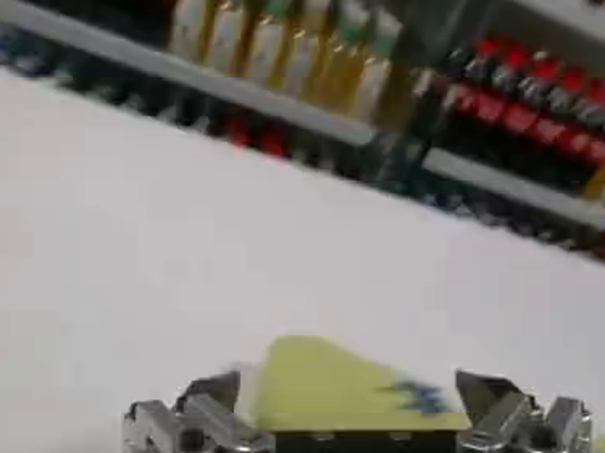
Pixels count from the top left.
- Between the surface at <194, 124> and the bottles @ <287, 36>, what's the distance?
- 28.8 cm.
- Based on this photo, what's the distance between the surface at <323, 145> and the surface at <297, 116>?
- 24.2 cm.
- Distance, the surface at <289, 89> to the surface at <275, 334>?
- 79.1 cm.
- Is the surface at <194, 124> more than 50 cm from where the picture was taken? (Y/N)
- Y.
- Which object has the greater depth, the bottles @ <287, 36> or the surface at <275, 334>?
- The bottles @ <287, 36>.
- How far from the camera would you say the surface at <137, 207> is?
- 39.8 cm.
